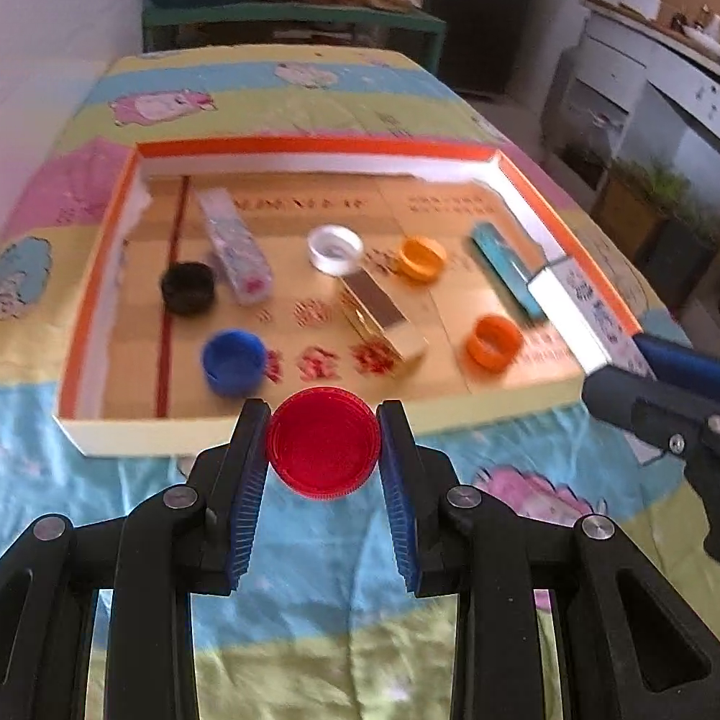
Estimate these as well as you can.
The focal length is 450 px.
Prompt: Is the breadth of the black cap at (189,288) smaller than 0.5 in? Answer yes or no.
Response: No.

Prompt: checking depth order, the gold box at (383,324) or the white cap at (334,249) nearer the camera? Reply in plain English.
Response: The gold box is nearer the lens.

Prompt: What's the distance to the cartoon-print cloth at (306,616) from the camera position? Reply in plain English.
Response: Approximately 5 in.

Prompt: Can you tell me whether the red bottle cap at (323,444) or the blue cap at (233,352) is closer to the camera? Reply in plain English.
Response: The red bottle cap sits closer.

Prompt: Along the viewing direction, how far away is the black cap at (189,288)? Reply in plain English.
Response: It's 9 in away.

